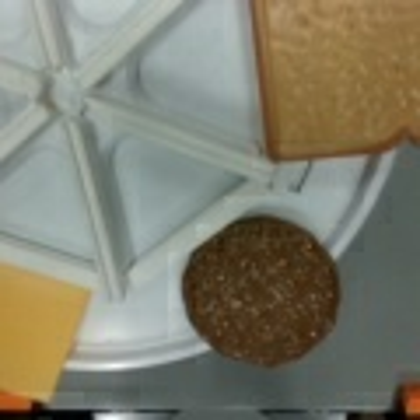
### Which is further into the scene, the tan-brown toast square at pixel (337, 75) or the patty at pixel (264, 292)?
the patty

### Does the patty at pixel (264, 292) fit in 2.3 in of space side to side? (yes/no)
no

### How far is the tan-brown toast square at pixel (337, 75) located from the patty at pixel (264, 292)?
102 mm

